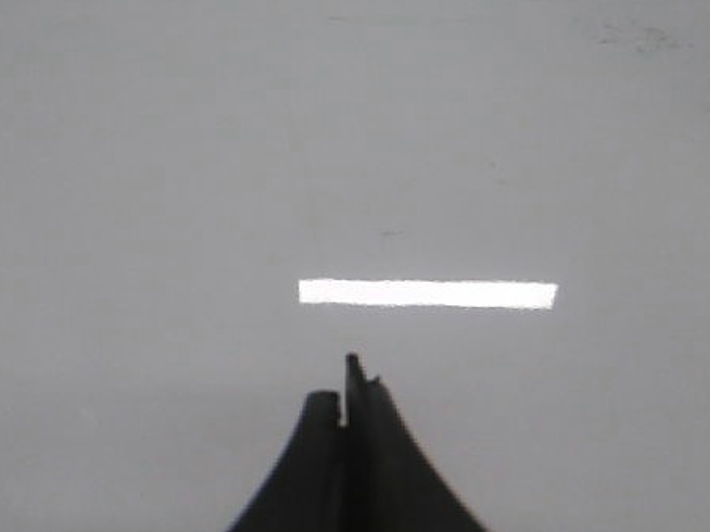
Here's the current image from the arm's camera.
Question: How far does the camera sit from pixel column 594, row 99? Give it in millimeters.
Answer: 334 mm

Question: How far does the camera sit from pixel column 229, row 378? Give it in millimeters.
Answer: 329 mm

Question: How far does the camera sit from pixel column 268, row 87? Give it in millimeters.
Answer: 338 mm

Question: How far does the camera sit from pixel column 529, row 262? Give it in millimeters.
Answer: 328 mm

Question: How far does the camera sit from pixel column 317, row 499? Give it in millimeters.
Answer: 84 mm

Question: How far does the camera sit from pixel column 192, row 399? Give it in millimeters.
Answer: 329 mm

